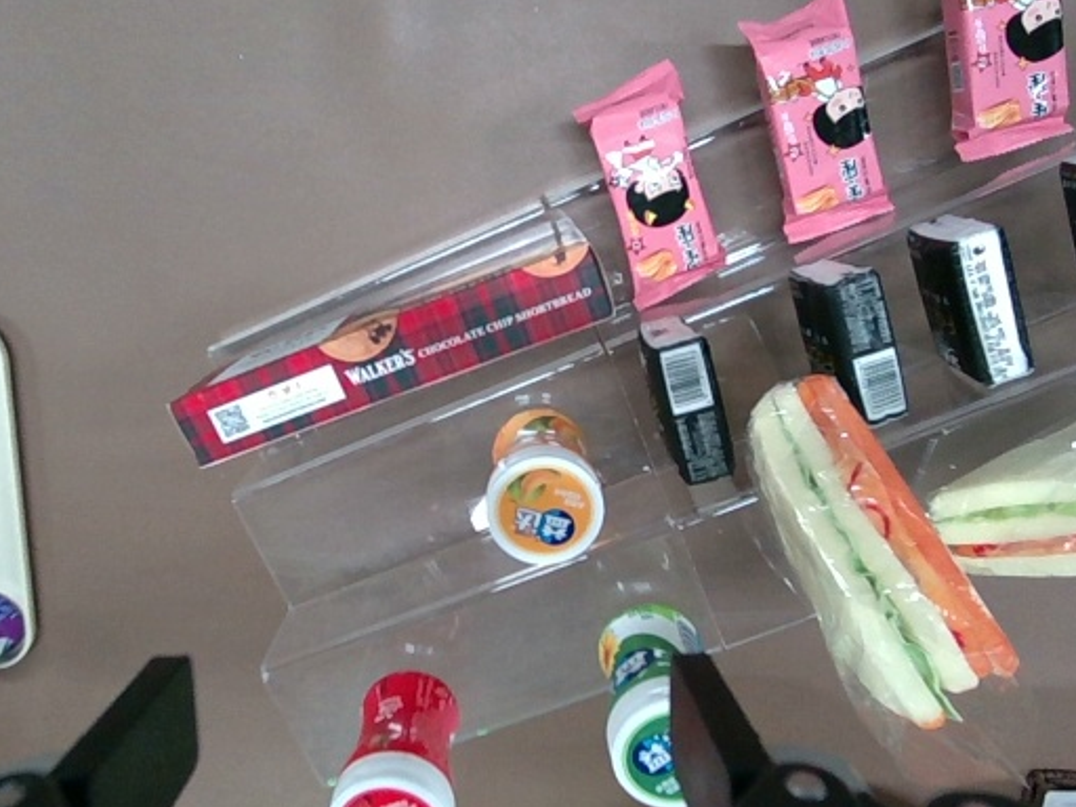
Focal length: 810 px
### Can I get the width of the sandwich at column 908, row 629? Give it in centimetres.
5.8 centimetres

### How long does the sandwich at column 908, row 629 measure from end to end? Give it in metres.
0.135 metres

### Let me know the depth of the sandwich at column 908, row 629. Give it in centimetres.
30.9 centimetres

